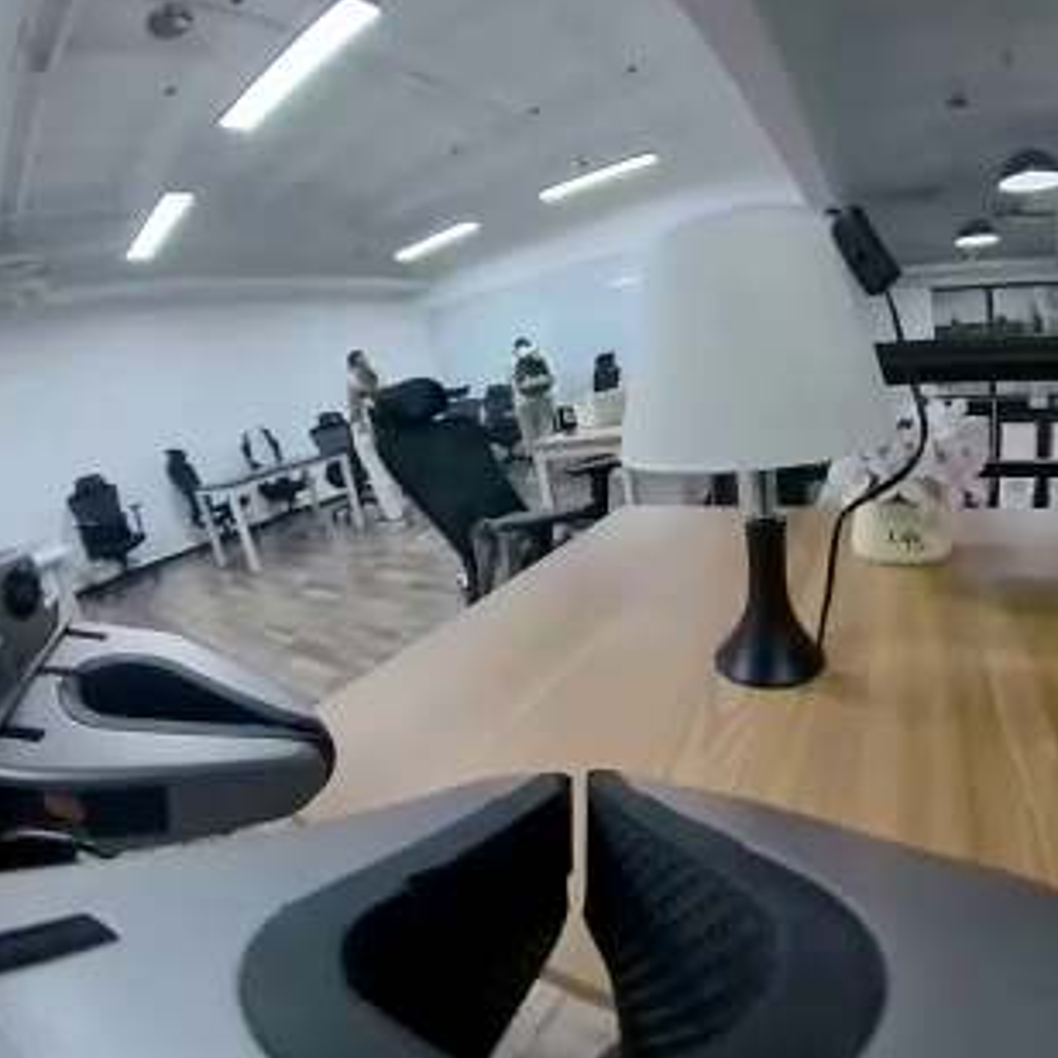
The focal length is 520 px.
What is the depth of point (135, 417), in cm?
456.9
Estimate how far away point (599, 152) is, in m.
5.151
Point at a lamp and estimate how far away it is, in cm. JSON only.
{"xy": [753, 355], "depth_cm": 31.5}
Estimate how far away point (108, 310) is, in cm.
425.5
